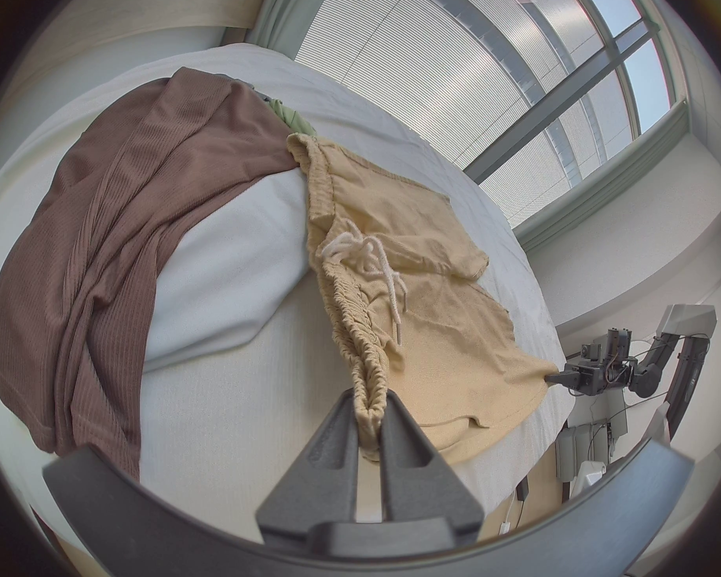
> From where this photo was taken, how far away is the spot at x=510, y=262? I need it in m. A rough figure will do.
0.69 m
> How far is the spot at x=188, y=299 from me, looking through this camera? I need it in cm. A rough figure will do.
11 cm
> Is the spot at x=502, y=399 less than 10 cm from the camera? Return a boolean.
False
